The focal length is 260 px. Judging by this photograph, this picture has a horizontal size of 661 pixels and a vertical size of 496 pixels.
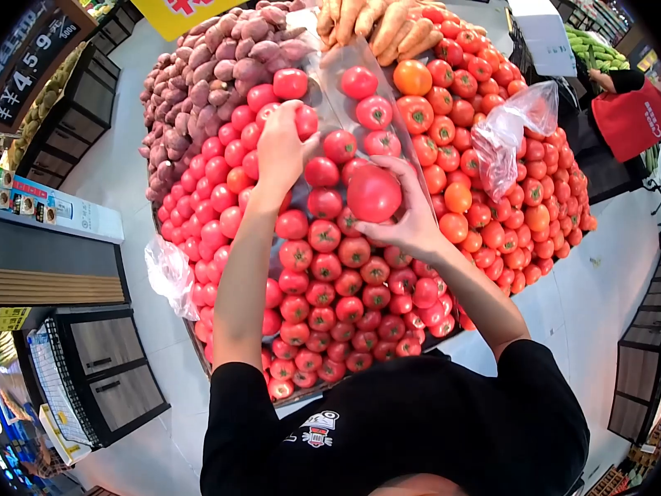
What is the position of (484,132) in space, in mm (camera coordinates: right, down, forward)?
(323, -246, 424)

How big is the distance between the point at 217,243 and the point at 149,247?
294 mm

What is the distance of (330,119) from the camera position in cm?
47.1

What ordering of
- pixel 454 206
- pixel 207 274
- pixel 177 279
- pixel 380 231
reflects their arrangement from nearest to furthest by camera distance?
pixel 380 231, pixel 454 206, pixel 177 279, pixel 207 274

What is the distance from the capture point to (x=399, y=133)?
460 millimetres

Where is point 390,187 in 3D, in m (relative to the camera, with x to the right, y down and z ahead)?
(0.073, -0.074, 0.298)

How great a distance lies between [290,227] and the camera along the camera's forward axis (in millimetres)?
486

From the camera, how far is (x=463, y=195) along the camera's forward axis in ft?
1.544

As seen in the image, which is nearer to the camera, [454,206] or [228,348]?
[228,348]

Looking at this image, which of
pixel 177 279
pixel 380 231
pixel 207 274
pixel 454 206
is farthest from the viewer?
pixel 207 274

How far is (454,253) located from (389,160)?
0.524 ft

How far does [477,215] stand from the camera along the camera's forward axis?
493 millimetres

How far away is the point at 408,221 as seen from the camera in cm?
30.5

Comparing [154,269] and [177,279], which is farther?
[154,269]

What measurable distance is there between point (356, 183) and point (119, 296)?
2087 mm

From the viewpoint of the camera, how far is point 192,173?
0.593m

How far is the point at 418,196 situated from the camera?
297 millimetres

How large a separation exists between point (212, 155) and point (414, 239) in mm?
525

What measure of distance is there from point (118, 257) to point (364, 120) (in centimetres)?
215.8

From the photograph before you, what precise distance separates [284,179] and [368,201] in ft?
0.482

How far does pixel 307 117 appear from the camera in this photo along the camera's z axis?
0.389m

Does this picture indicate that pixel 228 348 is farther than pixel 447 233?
No

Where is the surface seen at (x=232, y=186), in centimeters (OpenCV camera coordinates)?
(-21.6, -13.7, 52.2)
